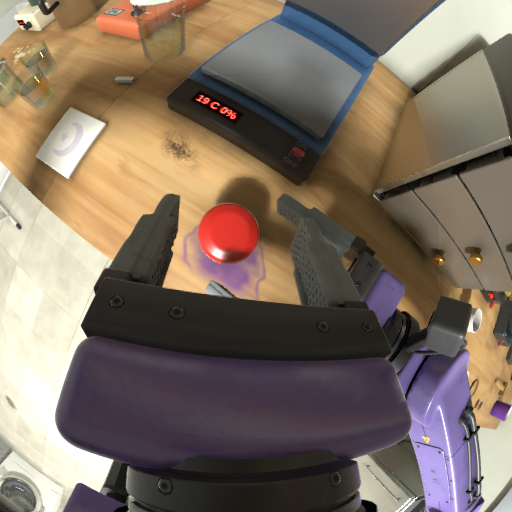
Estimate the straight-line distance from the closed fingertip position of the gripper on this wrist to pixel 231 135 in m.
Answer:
0.169

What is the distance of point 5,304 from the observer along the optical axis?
869mm

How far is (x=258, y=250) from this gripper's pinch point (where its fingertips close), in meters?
0.138

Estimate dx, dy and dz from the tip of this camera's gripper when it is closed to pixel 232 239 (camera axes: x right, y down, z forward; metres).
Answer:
(-0.011, 0.006, 0.069)

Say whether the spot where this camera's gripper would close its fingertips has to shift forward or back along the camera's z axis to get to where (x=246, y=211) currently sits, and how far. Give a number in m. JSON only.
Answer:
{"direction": "forward", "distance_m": 0.075}

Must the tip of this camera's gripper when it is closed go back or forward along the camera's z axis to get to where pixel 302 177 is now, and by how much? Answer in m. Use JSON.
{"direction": "forward", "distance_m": 0.121}

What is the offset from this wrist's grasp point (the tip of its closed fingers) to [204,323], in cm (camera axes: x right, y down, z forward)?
(-0.2, 3.9, -9.3)

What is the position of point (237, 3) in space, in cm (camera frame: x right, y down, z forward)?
(-4.1, -55.7, 29.4)

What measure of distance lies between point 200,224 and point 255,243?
2.25 inches

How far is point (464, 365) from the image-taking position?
0.132m

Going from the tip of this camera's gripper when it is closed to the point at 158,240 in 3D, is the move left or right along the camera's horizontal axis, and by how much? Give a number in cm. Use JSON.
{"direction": "left", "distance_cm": 3.2}

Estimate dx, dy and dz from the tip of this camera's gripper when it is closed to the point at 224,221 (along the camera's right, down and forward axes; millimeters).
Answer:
(-19, -12, 67)

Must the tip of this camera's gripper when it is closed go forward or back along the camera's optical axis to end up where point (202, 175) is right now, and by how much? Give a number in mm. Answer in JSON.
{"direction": "forward", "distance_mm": 125}

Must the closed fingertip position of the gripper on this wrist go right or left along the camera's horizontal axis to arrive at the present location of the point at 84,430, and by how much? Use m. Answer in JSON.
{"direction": "left", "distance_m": 0.023}

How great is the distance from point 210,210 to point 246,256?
0.057 m

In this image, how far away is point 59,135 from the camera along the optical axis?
22.6 centimetres

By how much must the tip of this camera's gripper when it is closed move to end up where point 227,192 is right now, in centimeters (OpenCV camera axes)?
(-2.4, -5.8, 13.1)

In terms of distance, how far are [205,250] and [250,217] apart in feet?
0.179

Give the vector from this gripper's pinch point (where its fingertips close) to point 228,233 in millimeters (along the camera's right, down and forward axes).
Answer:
(-15, 0, 68)

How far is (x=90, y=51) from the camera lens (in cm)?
23.5
